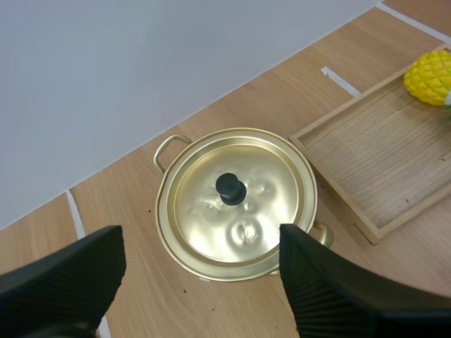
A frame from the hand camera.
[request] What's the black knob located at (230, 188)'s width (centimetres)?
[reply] 2.3 cm
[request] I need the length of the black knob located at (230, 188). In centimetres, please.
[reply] 3.4 cm
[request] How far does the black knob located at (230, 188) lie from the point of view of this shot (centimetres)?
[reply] 26.0 cm
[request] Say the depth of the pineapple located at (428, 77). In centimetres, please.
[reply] 31.8 cm
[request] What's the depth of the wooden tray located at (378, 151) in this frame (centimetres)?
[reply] 33.9 cm
